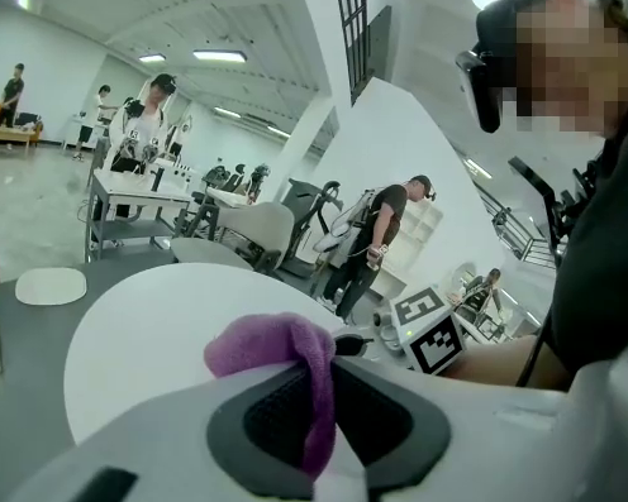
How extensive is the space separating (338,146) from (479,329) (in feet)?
10.894

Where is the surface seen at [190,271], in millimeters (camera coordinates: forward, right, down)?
(361, -258, 39)

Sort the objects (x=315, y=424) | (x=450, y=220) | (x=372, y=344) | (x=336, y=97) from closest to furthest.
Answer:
(x=315, y=424), (x=372, y=344), (x=336, y=97), (x=450, y=220)

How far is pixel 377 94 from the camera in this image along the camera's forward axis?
288.8 cm

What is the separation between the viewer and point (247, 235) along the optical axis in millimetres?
1106

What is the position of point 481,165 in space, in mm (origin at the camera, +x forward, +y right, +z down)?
(5478, 6212, -3346)

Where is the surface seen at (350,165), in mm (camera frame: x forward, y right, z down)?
(3148, 613, -1492)

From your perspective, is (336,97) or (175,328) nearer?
(175,328)

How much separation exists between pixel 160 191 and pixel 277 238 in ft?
3.238

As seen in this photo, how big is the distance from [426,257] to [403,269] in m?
0.460

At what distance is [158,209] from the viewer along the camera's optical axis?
1490 millimetres

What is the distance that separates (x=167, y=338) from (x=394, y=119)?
12.997ft

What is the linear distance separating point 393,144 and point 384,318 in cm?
355.4

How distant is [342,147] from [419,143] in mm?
1345

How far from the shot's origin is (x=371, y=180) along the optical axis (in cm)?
308.0

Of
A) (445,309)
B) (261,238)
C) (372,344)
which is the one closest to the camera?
(445,309)

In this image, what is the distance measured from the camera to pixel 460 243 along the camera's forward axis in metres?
2.853

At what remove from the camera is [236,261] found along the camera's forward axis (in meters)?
0.985

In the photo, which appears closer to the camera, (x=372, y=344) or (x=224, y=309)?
(x=372, y=344)

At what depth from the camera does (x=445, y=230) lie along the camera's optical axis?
2.882 metres

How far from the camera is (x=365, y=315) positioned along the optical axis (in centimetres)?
240.9

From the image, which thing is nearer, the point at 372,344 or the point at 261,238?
the point at 372,344

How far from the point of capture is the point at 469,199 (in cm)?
277.7
